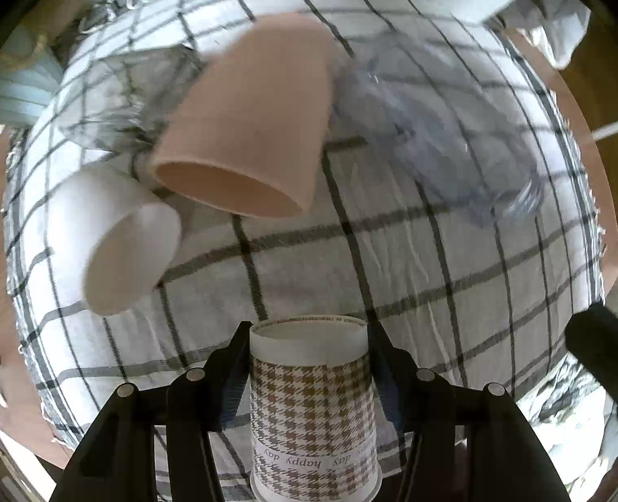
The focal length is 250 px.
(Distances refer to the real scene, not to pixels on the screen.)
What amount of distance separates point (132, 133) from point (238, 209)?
0.250ft

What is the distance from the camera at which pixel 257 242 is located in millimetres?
140

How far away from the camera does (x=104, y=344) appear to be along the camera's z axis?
130 millimetres

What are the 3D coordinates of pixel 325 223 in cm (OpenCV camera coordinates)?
(0.9, -1.6, 14.2)

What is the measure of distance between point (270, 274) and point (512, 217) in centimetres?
18.7

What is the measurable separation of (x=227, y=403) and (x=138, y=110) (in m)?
0.136

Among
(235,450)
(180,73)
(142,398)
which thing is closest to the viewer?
(142,398)

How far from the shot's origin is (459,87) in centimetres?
15.4

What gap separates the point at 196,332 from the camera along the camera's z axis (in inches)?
5.32

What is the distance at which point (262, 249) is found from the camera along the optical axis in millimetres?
140

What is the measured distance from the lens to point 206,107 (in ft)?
0.245

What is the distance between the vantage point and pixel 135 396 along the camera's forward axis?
6.1 centimetres

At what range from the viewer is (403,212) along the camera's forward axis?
145 mm

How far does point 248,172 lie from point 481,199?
16.2 cm

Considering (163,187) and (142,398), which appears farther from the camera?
(163,187)

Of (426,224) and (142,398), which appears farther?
(426,224)

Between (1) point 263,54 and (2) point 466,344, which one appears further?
(2) point 466,344

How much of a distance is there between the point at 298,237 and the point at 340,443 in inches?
4.18

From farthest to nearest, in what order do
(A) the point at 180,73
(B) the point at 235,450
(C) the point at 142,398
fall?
(B) the point at 235,450
(A) the point at 180,73
(C) the point at 142,398

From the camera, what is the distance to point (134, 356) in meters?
0.131

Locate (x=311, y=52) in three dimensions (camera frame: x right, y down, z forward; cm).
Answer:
(0.1, -9.4, 9.2)

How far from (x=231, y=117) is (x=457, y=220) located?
146 mm

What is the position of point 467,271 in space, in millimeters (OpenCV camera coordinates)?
(107, 13, 145)
